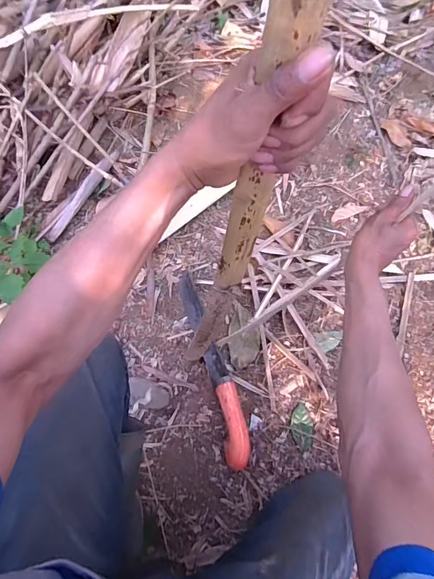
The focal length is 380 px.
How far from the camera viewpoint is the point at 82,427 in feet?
1.469

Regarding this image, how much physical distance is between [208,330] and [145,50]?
804 millimetres

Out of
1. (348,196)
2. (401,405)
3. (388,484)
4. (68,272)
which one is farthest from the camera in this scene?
(348,196)

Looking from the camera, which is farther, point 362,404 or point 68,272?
point 362,404

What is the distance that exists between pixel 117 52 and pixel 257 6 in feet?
1.677

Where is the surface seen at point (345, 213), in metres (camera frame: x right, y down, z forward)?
(0.302, -0.181, 0.895)

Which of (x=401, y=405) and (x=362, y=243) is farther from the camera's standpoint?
(x=362, y=243)

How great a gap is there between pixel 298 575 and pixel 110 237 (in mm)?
517

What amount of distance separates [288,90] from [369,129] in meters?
0.901

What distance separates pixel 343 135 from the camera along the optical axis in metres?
0.956

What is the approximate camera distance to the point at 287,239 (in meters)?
0.869

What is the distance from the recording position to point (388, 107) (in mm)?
993

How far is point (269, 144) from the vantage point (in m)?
0.231

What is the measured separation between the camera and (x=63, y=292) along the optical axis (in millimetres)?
275

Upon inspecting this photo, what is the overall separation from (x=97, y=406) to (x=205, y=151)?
1.137 ft

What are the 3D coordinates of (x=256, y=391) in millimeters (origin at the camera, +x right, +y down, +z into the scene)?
(78, 201, 778)

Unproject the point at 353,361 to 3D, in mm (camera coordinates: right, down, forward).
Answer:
(145, 76, 417)

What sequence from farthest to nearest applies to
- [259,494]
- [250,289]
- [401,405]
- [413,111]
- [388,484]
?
1. [413,111]
2. [250,289]
3. [259,494]
4. [401,405]
5. [388,484]

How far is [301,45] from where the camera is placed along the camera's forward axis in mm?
190

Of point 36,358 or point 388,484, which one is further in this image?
point 388,484

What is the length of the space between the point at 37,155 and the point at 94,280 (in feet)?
2.425

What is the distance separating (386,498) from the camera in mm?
319

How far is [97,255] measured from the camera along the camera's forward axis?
0.887 ft
